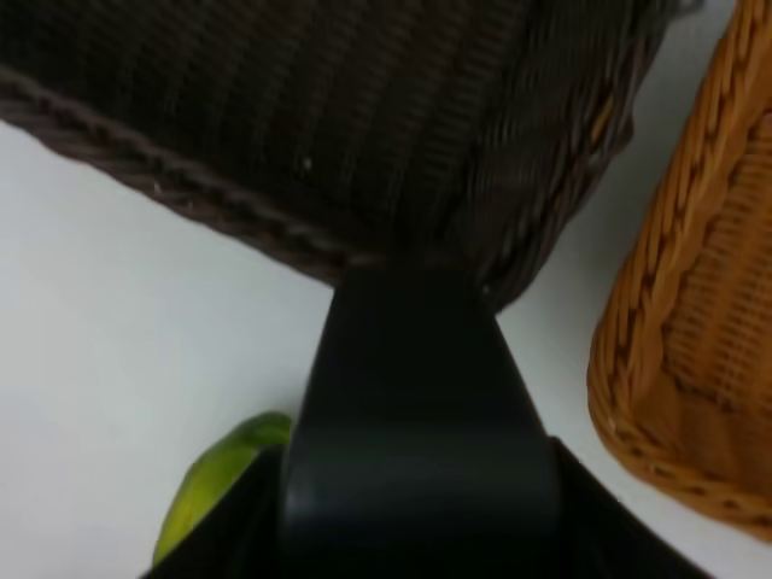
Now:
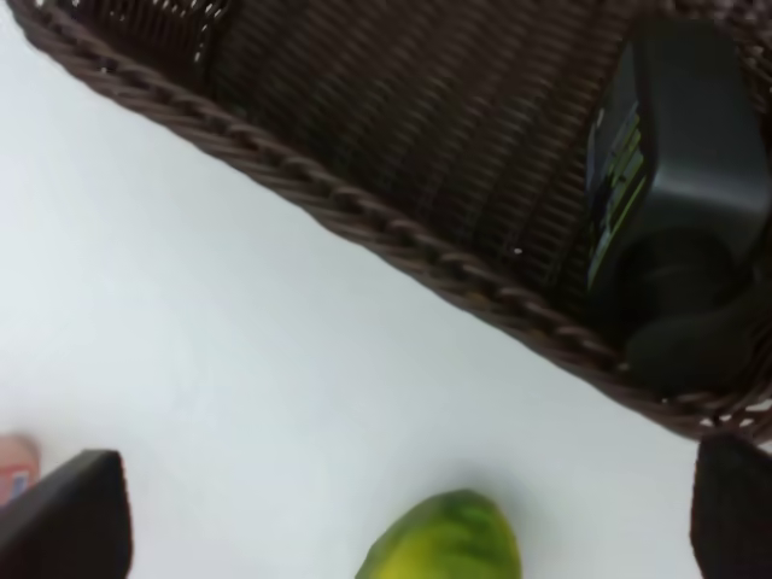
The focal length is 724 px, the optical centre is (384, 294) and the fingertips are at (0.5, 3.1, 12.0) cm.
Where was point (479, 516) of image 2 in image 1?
[274, 433]
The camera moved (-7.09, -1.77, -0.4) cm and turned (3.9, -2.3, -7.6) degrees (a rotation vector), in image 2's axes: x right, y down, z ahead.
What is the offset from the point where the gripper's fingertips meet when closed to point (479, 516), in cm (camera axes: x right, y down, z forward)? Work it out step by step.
Same point in image 1: (274, 433)
Lens distortion: small
Without the rotation = (274, 433) rotated by (-3.9, 2.3, 7.6) degrees = (281, 470)
Disparity in x = 281 - 479 = -198 px
Pixels from centre = 281 - 384 = -103 px
Depth = (focal length * move right - pixels from centre * move ahead) / disparity = (724 * (-7.09) - (-103) * (-0.4)) / (-198) = (-5133.16 - 41.2) / (-198) = -5174.36 / (-198) = 26.1 cm
Right of the camera = (x - centre x) * depth / focal length = (479 - 384) * 26.1 / 724 = 3.4 cm
Down from the camera = (y - centre y) * depth / focal length = (516 - 294) * 26.1 / 724 = 8.0 cm
From the fingertips = (right, down, depth) - fingertips = (3.4, 8.0, 26.1) - (0.5, 3.1, 12.0) = (2.9, 4.9, 14.1) cm
Between the fingers? no
